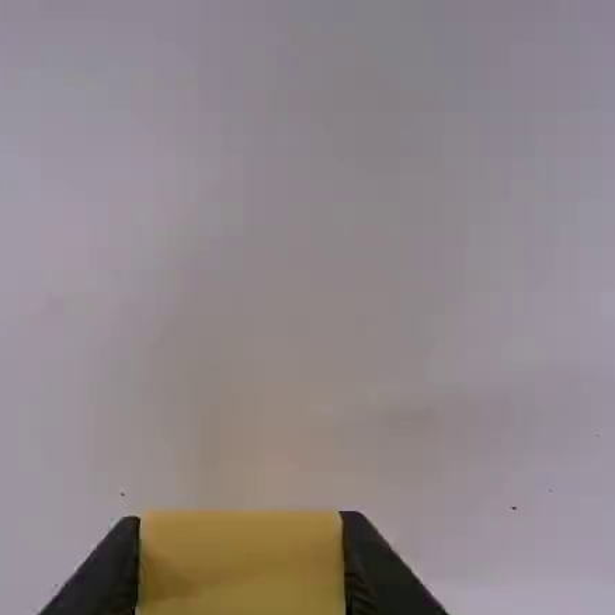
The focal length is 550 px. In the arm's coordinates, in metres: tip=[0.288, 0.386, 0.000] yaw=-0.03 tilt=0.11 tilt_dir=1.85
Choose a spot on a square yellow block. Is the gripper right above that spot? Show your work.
Square yellow block: at (240, 590)
Spot straight below the gripper: (248, 545)
Error right in the image ~ -0.001 m
Error up in the image ~ 0.002 m
Image right, in the arm's axes = (cos(yaw), sin(yaw)) = (cos(-0.03), sin(-0.03)) = (1.000, -0.030)
Image up, in the arm's axes = (-sin(yaw), cos(yaw)) = (0.030, 1.000)
Move = error right * image right + error up * image up = -0.001 * (1.000, -0.030) + 0.002 * (0.030, 1.000) = (-0.001, 0.002) m
New position = tip + move = (0.288, 0.386) + (-0.001, 0.002) = (0.287, 0.388) m
Distance to move = sqrt((-0.001)**2 + 0.002**2) = 0.002 m
Lined up (within 0.02 m)? 0.002 < 0.02, so yes
